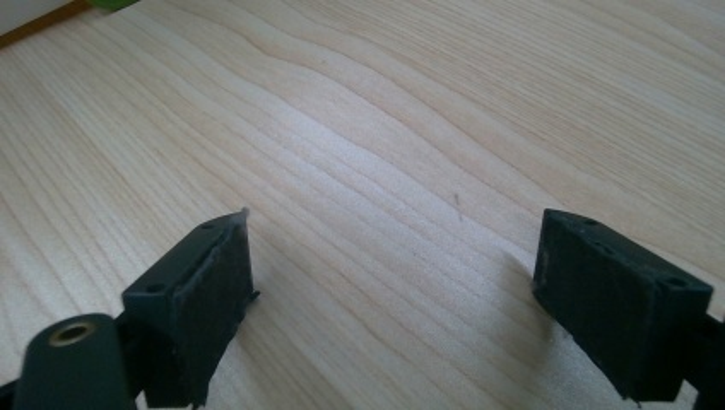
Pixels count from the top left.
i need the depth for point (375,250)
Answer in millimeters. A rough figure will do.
111 mm
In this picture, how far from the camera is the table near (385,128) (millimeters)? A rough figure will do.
134 mm
